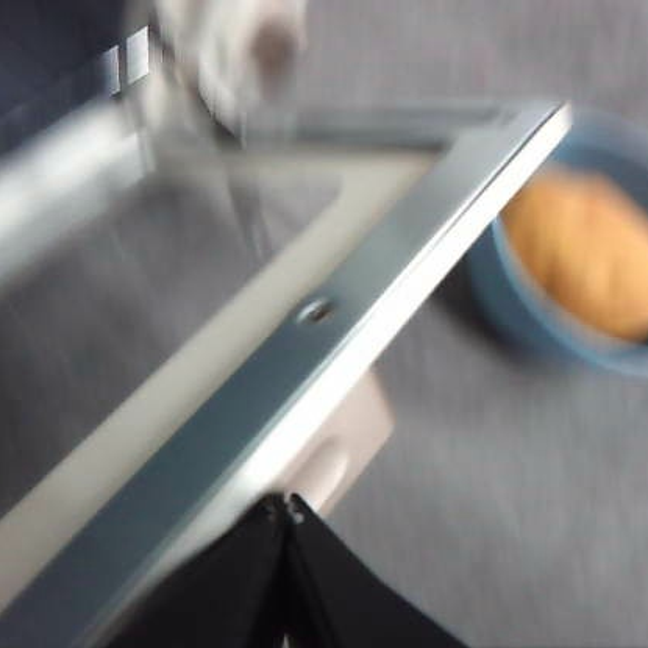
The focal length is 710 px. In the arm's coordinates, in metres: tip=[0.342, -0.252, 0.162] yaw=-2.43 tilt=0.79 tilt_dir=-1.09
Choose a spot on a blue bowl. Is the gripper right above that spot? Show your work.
Blue bowl: pixel (600, 144)
Where the gripper would land: (193, 616)
Error right in the picture ≈ 0.184 m
Error up in the picture ≈ 0.219 m
Picture right, in the arm's axes = (cos(yaw), sin(yaw)) = (cos(-2.43), sin(-2.43)) = (-0.757, -0.653)
Picture up, in the arm's axes = (-sin(yaw), cos(yaw)) = (0.653, -0.757)
Move = error right · picture right + error up · picture up = 0.184 · (-0.757, -0.653) + 0.219 · (0.653, -0.757) = (0.004, -0.286) m
Target = tip + move = (0.342, -0.252) + (0.004, -0.286) = (0.346, -0.538) m
Distance to move = √(0.004² + (-0.286)²) = 0.286 m
Lined up (within 0.02 m)? 0.286 ≥ 0.02, so no
